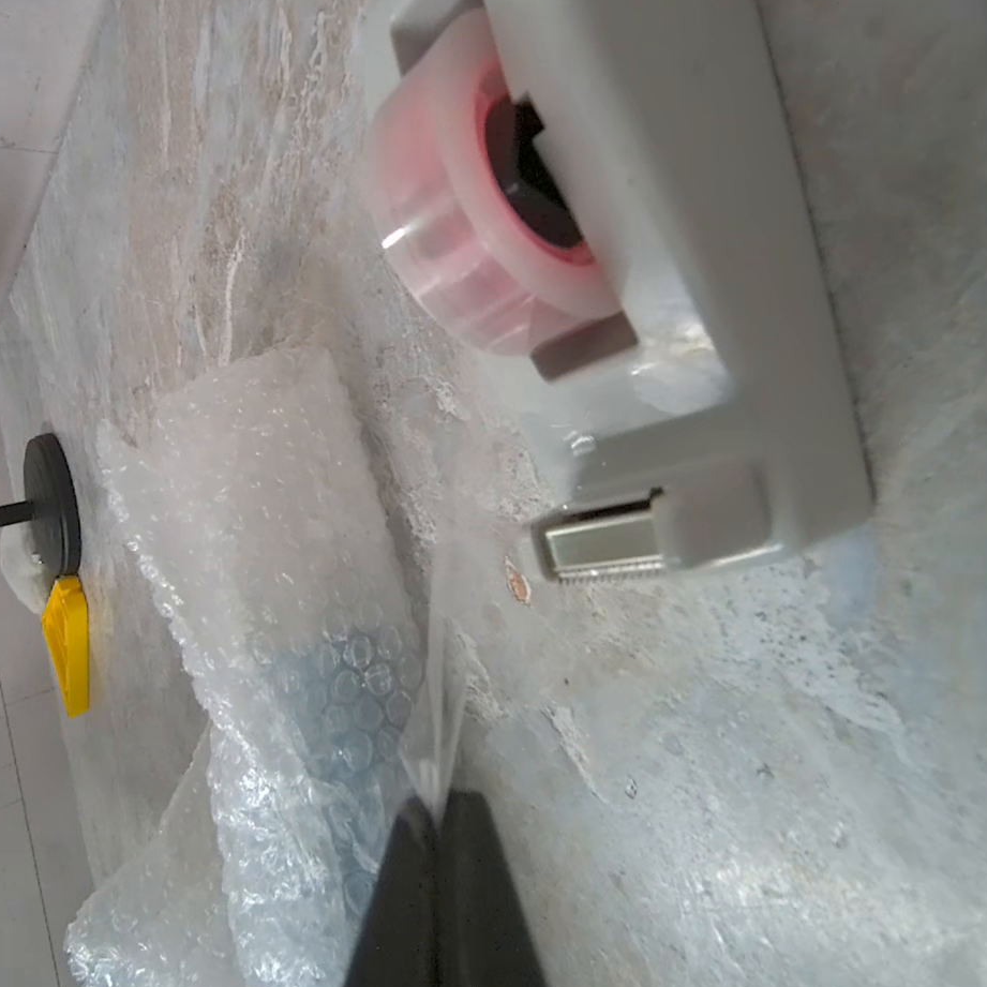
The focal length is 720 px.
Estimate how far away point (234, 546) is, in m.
0.218
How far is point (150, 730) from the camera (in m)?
0.509
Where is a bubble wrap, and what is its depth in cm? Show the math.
Pixel: (245, 494)
Edge pixels: (206, 709), (420, 648)
Apparent size = √((420 − 206)² + (709 − 648)²) = 223 px
Real size ≈ 6.6 cm
Distance = focal length × real size ÷ apparent size = 720 × 6.6 ÷ 223 = 21.3 cm
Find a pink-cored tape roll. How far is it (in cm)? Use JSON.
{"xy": [509, 288], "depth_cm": 11.7}
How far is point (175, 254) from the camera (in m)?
0.359
